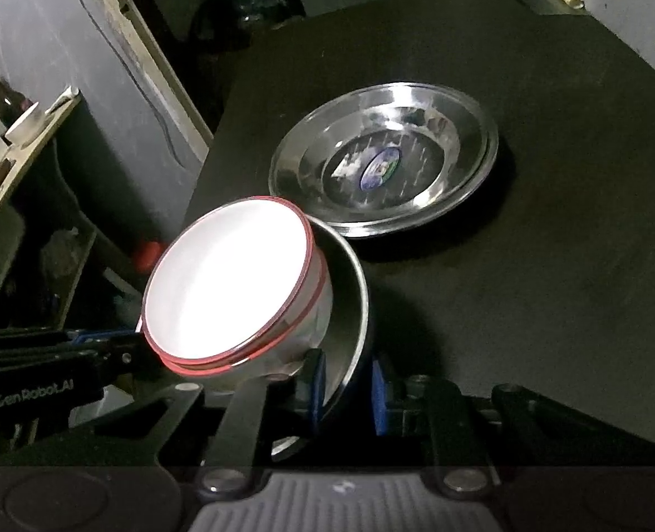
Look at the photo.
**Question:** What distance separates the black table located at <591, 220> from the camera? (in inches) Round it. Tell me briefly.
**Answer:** The camera is 9 inches from the black table located at <591, 220>.

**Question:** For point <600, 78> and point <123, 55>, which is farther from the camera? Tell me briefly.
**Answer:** I think point <123, 55>.

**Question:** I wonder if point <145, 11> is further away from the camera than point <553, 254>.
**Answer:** yes

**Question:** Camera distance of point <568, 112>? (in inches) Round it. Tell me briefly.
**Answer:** Around 11 inches.

